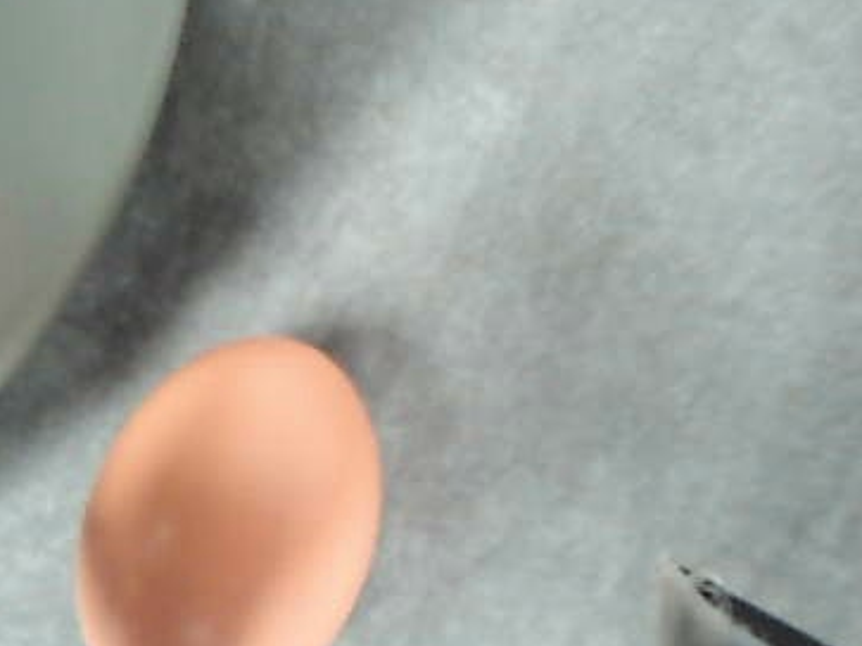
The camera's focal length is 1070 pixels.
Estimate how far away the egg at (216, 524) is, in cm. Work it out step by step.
True size ≈ 4.2 cm
Opposite edges: (103, 468), (358, 595)
Size in pixels = √((358 - 103)² + (595 - 468)²) = 285 px
Depth = focal length · true size / size in pixels = 1070 · 4.2 / 285 = 15.8 cm
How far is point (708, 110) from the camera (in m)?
0.18
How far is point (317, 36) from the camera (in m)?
0.20
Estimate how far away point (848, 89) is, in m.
0.18
